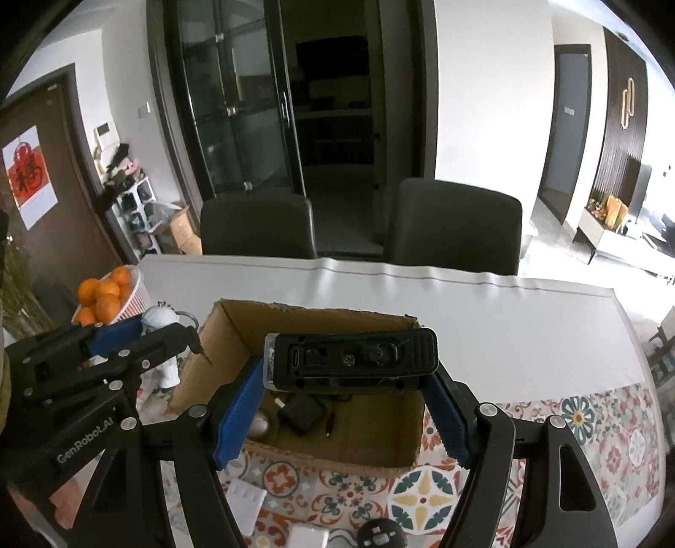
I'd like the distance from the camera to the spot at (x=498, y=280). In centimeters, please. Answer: About 48.5 cm from the camera.
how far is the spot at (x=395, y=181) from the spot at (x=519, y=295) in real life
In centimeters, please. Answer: Around 115.5 cm.
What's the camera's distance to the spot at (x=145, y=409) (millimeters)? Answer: 329 mm or so.
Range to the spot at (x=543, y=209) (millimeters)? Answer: The depth is 2256 mm.
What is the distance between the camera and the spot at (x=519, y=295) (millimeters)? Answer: I'd estimate 453 mm.
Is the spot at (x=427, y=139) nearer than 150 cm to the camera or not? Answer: yes
